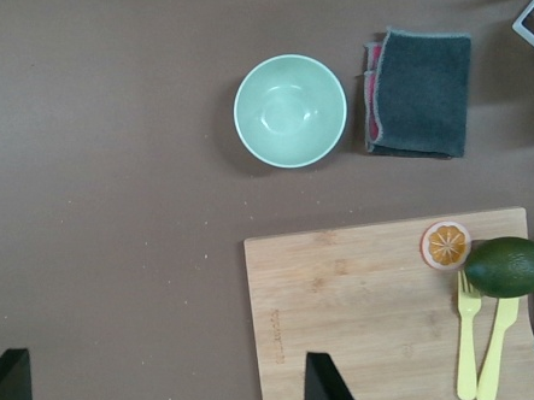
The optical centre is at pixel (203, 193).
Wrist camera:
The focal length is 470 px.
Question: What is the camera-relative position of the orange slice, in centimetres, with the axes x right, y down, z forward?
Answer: (28.3, 6.2, 54.1)

